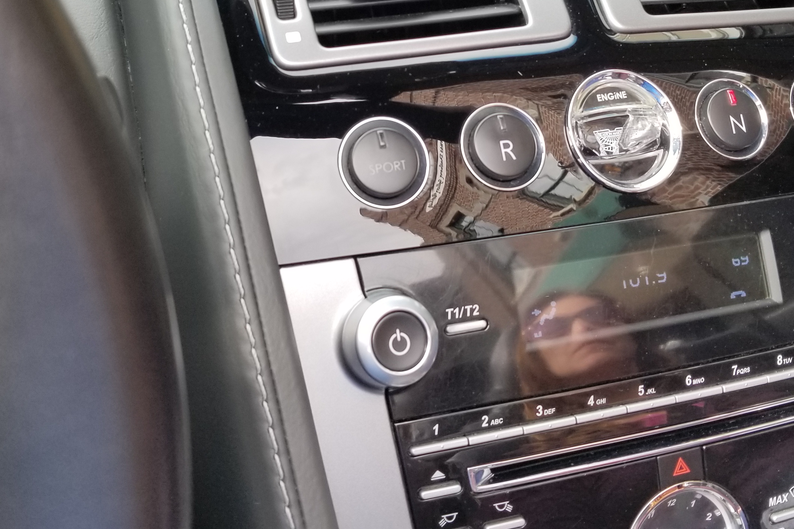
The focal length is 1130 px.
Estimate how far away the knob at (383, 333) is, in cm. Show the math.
Edges: (340, 338), (437, 338)
True span ≈ 2.8 cm
Apparent span = 437 - 340 = 97 px
Depth = focal length · true span / apparent span = 1130 · 2.8 / 97 = 32.6 cm
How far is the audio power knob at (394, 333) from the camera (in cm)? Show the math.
Edges: (388, 290), (388, 387)
True span ≈ 2.8 cm
Apparent span = 387 - 290 = 97 px
Depth = focal length · true span / apparent span = 1130 · 2.8 / 97 = 32.6 cm
